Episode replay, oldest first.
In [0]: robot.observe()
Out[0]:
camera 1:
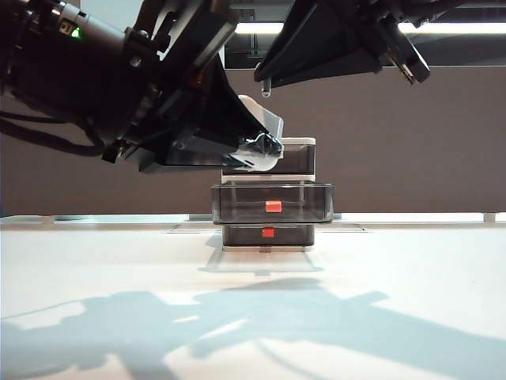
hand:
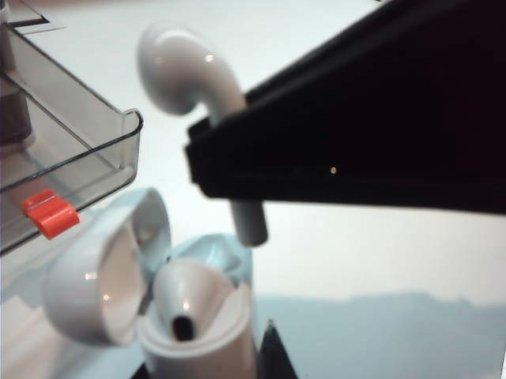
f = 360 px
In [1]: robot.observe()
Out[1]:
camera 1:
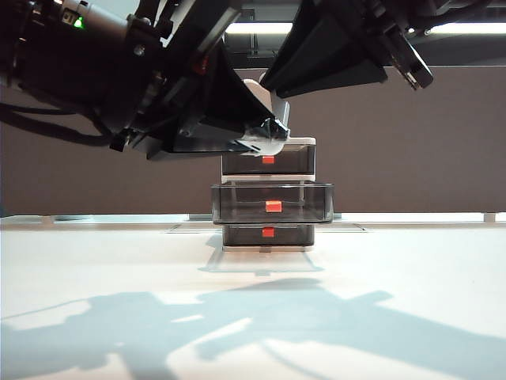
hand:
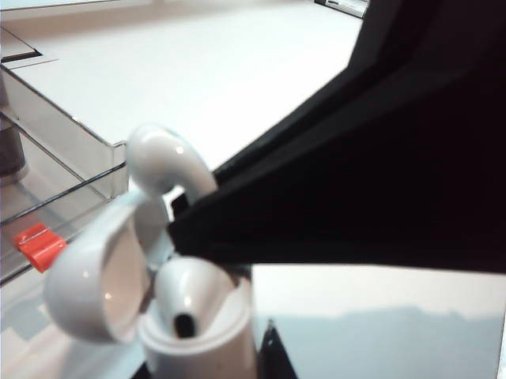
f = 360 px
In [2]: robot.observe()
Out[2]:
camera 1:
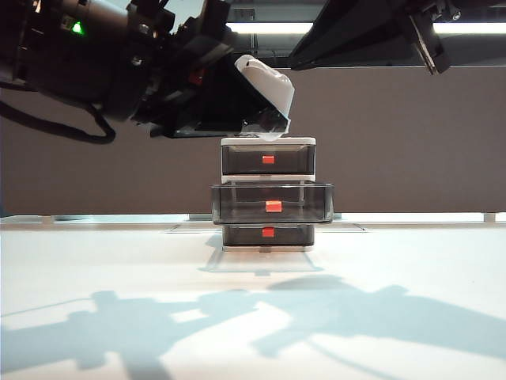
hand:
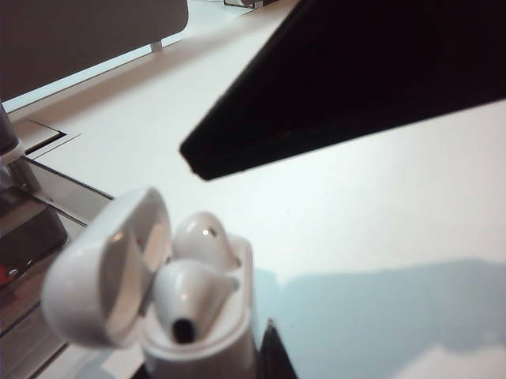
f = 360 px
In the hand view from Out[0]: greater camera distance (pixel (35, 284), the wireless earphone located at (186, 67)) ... Pixel (35, 284).
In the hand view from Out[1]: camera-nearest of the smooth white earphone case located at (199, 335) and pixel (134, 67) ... The smooth white earphone case located at (199, 335).
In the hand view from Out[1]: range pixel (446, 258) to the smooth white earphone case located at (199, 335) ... 0.05 m.
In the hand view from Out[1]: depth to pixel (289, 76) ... 0.57 m.
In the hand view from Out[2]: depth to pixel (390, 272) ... 0.29 m.
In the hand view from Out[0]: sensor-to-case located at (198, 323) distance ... 0.06 m.
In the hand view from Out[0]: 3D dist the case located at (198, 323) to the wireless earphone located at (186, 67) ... 0.04 m.
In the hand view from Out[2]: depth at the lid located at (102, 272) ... 0.06 m.
